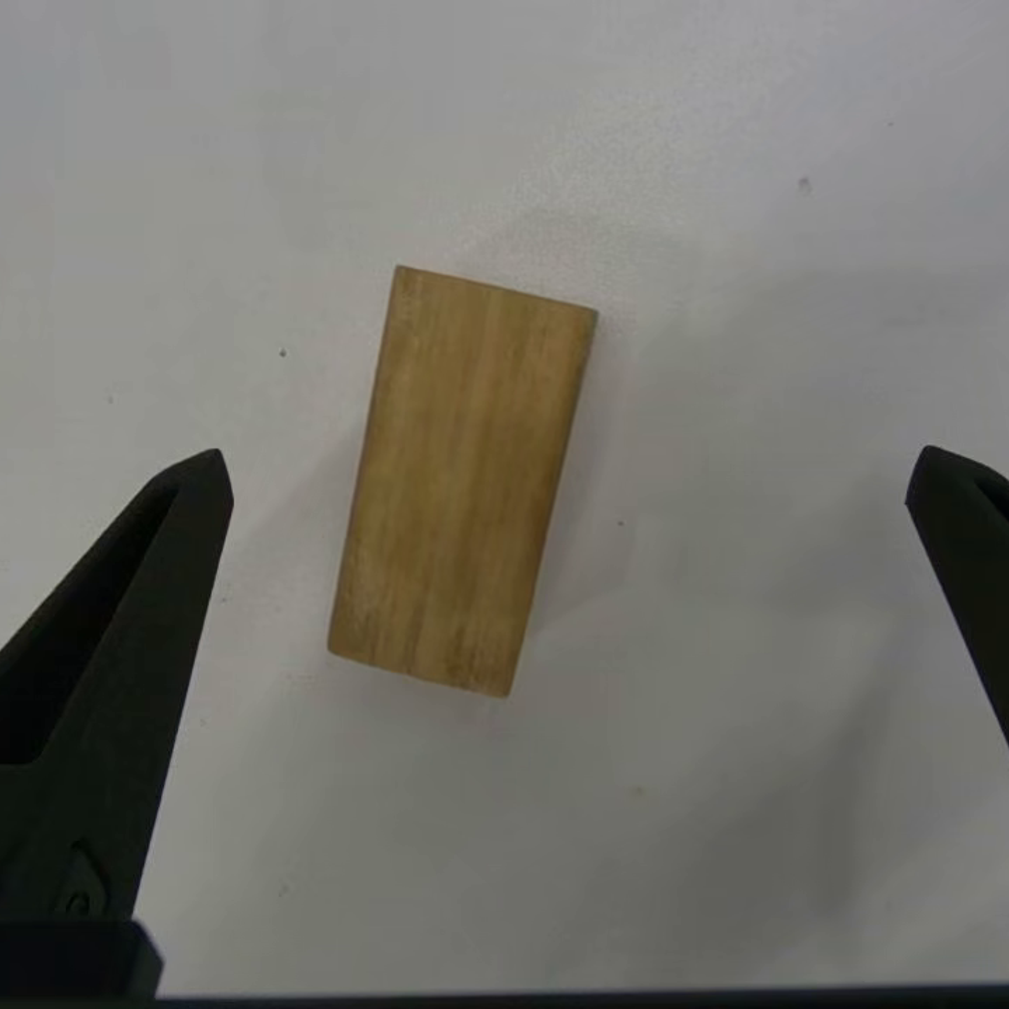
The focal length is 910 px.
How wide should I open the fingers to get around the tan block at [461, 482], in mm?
The tan block at [461, 482]: about 29 millimeters.
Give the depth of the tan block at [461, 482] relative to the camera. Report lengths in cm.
Looks like 13.0 centimeters.
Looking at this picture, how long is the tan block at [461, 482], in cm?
Approximately 5.8 centimeters.
